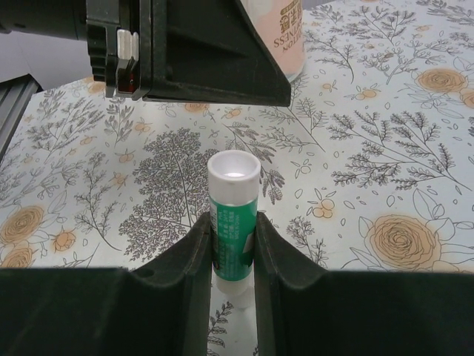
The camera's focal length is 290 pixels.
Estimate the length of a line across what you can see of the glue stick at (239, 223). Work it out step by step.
Actual span ≈ 1.8 cm
Endpoints: (211, 223), (255, 223)
Span in pixels = 255 − 211 = 44 px
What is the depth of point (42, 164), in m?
0.308
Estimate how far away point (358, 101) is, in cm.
27.2
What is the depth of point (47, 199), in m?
0.269
